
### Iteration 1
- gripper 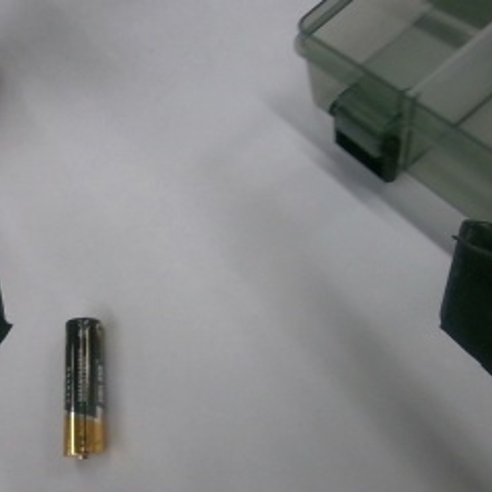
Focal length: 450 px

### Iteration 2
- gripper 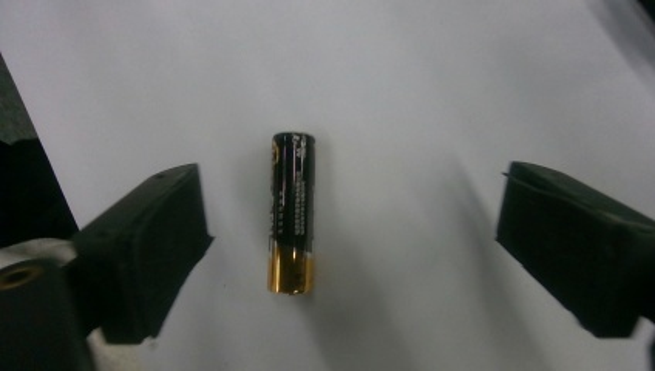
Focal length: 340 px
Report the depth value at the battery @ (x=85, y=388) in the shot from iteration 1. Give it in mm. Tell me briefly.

Around 162mm.

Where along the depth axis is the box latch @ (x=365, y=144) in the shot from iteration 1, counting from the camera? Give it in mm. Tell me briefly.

It's 147mm away.

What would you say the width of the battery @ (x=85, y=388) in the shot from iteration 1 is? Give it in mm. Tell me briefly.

Just about 14mm.

